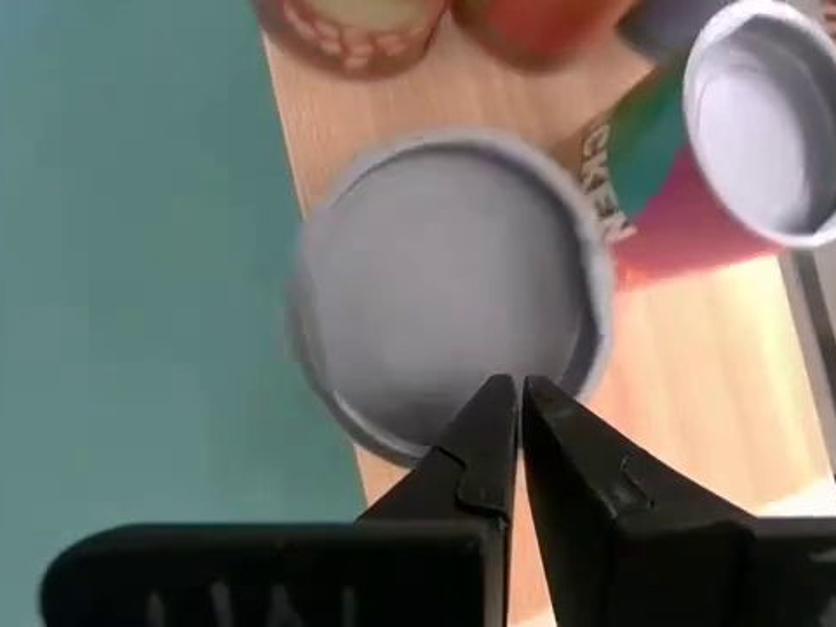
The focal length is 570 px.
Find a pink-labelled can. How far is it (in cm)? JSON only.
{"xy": [720, 166], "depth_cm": 14.5}
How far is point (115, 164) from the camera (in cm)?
29.2
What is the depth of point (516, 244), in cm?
13.8
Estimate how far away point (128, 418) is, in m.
0.284
